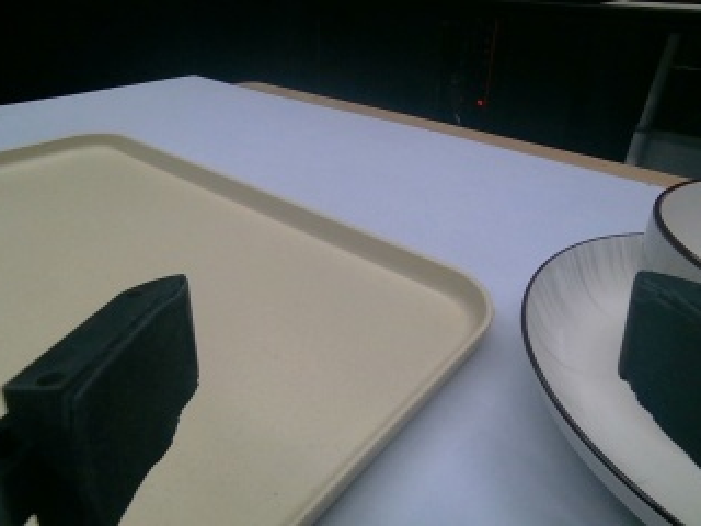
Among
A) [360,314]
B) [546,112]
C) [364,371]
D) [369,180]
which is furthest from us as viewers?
[546,112]

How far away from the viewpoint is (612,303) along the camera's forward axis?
0.208 m

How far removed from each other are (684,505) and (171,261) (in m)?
0.236

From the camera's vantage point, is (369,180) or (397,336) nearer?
(397,336)

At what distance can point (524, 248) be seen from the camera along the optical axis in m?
0.273

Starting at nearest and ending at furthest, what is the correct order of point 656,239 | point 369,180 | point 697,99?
point 656,239
point 369,180
point 697,99

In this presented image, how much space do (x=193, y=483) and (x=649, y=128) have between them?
1.625 meters

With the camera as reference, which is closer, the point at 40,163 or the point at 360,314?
the point at 360,314

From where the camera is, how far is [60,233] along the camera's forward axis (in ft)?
0.919

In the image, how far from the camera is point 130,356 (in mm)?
68

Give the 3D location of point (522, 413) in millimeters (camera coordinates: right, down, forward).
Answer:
(64, 55, 174)

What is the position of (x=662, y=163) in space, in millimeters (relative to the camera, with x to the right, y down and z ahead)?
(920, -294, 1370)

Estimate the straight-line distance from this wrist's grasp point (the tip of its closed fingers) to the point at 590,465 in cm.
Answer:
7.1

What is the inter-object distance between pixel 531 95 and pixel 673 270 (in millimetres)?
1707

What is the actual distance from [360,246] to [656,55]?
1.467 meters

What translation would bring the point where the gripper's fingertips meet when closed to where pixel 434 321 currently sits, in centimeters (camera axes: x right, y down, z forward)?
(2.6, 1.9, 9.9)

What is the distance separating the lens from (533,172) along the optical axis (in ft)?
1.222

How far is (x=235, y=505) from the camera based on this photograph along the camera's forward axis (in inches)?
5.54

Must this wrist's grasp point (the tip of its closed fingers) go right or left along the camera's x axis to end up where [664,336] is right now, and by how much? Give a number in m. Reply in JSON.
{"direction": "right", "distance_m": 0.041}

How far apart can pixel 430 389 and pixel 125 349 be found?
11.8 centimetres

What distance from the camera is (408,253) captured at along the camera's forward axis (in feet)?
0.784

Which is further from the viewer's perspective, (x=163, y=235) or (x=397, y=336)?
(x=163, y=235)

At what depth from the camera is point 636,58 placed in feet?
4.404

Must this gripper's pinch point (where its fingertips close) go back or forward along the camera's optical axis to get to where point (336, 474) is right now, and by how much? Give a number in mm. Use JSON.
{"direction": "forward", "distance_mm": 25}

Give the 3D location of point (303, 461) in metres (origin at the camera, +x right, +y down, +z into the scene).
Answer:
(-0.015, 0.064, 0.153)

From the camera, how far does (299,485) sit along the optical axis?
0.146m

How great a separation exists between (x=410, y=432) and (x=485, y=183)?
23.6 cm
